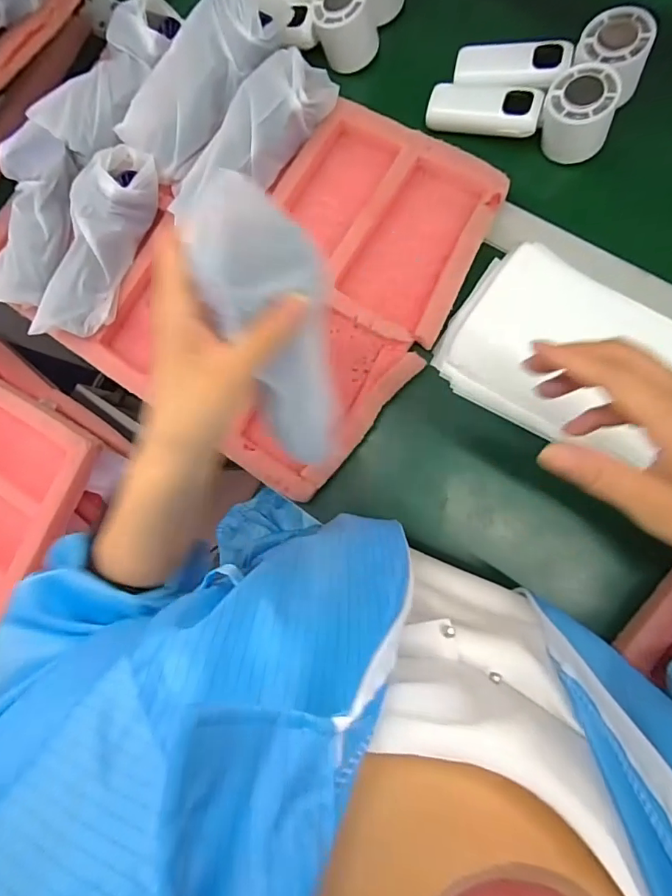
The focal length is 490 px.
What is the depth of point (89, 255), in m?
0.43
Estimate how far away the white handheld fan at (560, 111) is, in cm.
44.0
